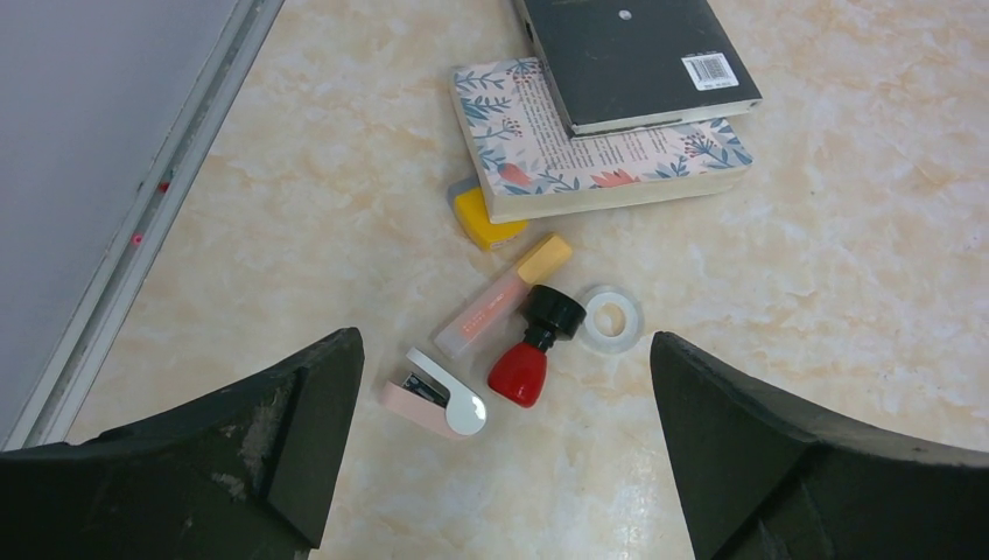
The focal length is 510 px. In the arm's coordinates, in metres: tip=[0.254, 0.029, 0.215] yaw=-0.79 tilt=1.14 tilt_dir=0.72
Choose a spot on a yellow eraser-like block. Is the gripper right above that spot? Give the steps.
Yellow eraser-like block: pixel (483, 218)
Where the gripper would land: (462, 385)
Error right in the picture ≈ 0.012 m
Error up in the picture ≈ 0.112 m
Picture right, in the arm's axes = (cos(yaw), sin(yaw)) = (cos(-0.79), sin(-0.79)) = (0.704, -0.710)
Picture up, in the arm's axes = (-sin(yaw), cos(yaw)) = (0.710, 0.704)
Move = error right × picture right + error up × picture up = 0.012 × (0.704, -0.710) + 0.112 × (0.710, 0.704) = (0.088, 0.070) m
Target = tip + move = (0.254, 0.029) + (0.088, 0.070) = (0.342, 0.099) m
Length of the move = √(0.088² + 0.070²) = 0.112 m
Lined up (within 0.02 m)? 0.112 ≥ 0.02, so no
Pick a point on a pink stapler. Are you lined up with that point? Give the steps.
Pink stapler: pixel (432, 394)
Where the gripper would land: (462, 385)
Error right in the picture ≈ -0.018 m
Error up in the picture ≈ -0.006 m
Picture right, in the arm's axes = (cos(yaw), sin(yaw)) = (cos(-0.79), sin(-0.79)) = (0.704, -0.710)
Picture up, in the arm's axes = (-sin(yaw), cos(yaw)) = (0.710, 0.704)
Move = error right × picture right + error up × picture up = -0.018 × (0.704, -0.710) + (-0.006) × (0.710, 0.704) = (-0.017, 0.009) m
Target = tip + move = (0.254, 0.029) + (-0.017, 0.009) = (0.237, 0.038) m
Length of the move = √((-0.017)² + 0.009²) = 0.019 m
Lined up (within 0.02 m)? 0.019 < 0.02, so yes
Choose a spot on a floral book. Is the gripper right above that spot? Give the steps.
Floral book: pixel (596, 158)
Where the gripper would land: (462, 385)
Error right in the picture ≈ 0.087 m
Error up in the picture ≈ 0.155 m
Picture right, in the arm's axes = (cos(yaw), sin(yaw)) = (cos(-0.79), sin(-0.79)) = (0.704, -0.710)
Picture up, in the arm's axes = (-sin(yaw), cos(yaw)) = (0.710, 0.704)
Move = error right × picture right + error up × picture up = 0.087 × (0.704, -0.710) + 0.155 × (0.710, 0.704) = (0.171, 0.047) m
Target = tip + move = (0.254, 0.029) + (0.171, 0.047) = (0.425, 0.076) m
Length of the move = √(0.171² + 0.047²) = 0.177 m
Lined up (within 0.02 m)? 0.177 ≥ 0.02, so no
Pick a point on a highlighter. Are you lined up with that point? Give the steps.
Highlighter: pixel (503, 294)
Where the gripper would land: (462, 385)
Error right in the picture ≈ 0.027 m
Error up in the picture ≈ 0.063 m
Picture right, in the arm's axes = (cos(yaw), sin(yaw)) = (cos(-0.79), sin(-0.79)) = (0.704, -0.710)
Picture up, in the arm's axes = (-sin(yaw), cos(yaw)) = (0.710, 0.704)
Move = error right × picture right + error up × picture up = 0.027 × (0.704, -0.710) + 0.063 × (0.710, 0.704) = (0.064, 0.025) m
Target = tip + move = (0.254, 0.029) + (0.064, 0.025) = (0.318, 0.054) m
Length of the move = √(0.064² + 0.025²) = 0.069 m
Lined up (within 0.02 m)? 0.069 ≥ 0.02, so no
